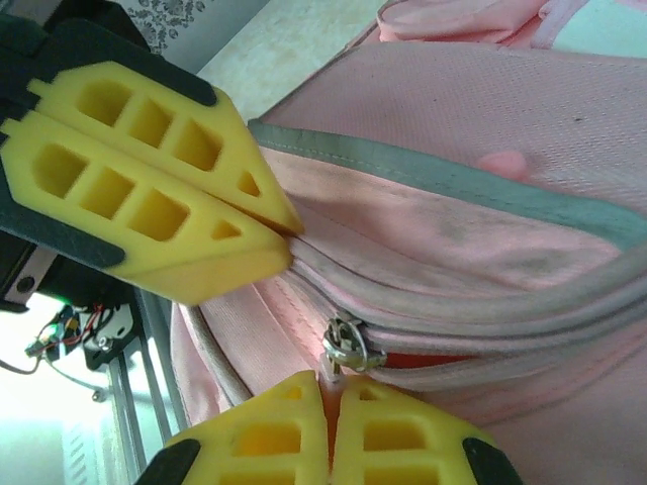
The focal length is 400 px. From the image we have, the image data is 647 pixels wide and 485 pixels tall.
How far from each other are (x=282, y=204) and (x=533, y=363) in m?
0.066

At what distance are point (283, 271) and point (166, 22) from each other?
2.124ft

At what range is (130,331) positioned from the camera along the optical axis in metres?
0.382

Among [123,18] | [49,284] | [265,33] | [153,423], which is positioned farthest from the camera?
[265,33]

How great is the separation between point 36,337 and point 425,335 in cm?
47.2

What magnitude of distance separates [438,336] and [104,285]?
426 mm

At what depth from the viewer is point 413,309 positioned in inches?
3.44

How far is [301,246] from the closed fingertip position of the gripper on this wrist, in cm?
3.6

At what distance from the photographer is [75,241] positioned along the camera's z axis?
0.272 feet

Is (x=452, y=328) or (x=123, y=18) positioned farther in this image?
(x=123, y=18)

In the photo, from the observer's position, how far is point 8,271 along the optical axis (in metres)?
0.120

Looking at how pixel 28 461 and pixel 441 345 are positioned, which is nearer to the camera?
pixel 441 345

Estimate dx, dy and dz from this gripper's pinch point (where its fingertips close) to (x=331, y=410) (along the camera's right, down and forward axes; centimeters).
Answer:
(0.1, -0.4, -1.8)

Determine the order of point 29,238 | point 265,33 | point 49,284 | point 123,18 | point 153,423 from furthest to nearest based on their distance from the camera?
point 265,33 → point 49,284 → point 153,423 → point 123,18 → point 29,238

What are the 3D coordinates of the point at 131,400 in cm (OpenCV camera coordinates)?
(-17.0, 13.7, 35.0)

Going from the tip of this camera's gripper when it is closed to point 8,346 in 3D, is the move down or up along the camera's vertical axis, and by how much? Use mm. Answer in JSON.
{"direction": "down", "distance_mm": 92}

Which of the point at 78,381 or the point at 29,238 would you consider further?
the point at 78,381

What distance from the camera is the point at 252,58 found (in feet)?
1.755

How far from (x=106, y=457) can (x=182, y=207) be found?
1.115 feet

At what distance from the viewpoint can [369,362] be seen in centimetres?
8.9

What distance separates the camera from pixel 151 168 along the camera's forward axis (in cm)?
8.9

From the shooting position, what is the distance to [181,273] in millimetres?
89

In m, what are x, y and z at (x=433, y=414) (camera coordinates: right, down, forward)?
(0.020, 0.030, 0.072)

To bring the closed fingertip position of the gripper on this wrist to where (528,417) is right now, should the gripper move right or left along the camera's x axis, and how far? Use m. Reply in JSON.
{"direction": "right", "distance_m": 0.046}

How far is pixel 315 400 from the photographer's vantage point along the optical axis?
0.077 meters

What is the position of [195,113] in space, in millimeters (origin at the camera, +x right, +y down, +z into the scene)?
(-31, -32, 95)

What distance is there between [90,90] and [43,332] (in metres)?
0.458
